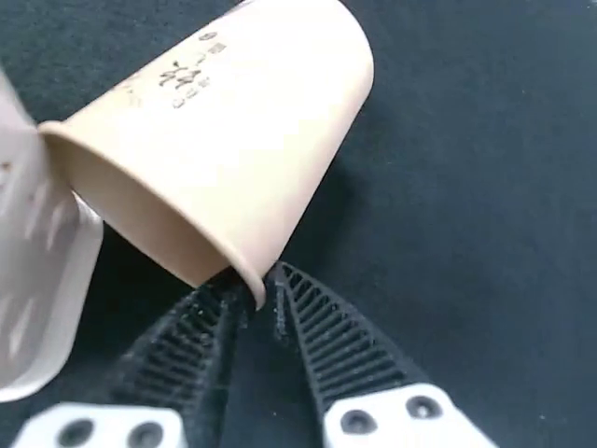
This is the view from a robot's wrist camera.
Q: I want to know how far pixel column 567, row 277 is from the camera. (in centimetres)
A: 22.0
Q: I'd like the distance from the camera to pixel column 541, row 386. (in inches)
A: 7.8
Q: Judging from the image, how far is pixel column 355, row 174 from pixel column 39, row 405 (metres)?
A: 0.158
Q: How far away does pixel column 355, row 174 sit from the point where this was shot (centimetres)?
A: 20.8
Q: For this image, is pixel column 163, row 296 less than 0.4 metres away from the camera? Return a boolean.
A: True
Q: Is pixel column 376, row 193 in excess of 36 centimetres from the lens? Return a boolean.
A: False
